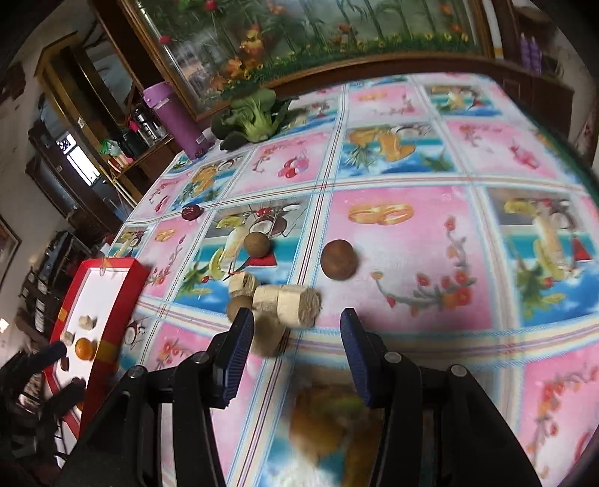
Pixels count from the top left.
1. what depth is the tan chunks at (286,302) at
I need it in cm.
13.0 cm.
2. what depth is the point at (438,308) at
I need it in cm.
11.6 cm.
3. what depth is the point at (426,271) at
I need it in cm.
13.2 cm.
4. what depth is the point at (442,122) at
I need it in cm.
22.5 cm.
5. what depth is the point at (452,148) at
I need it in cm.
18.9 cm.
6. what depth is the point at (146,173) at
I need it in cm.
141.7 cm.
